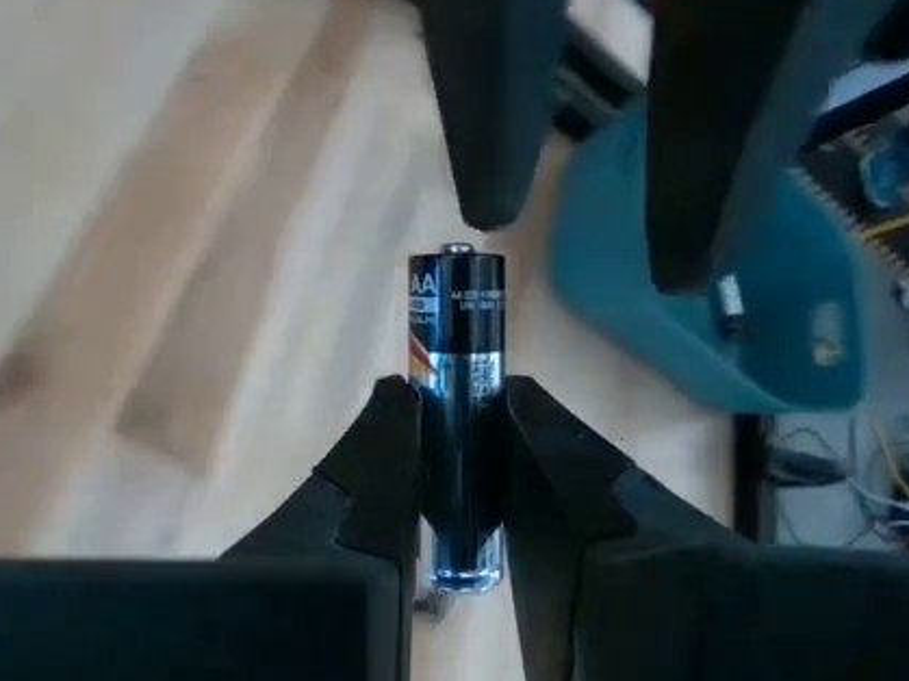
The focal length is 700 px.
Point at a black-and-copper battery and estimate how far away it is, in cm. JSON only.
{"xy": [458, 274], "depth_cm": 9.9}
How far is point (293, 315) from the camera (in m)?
0.30
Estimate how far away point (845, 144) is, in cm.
302.3
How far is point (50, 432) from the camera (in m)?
0.23
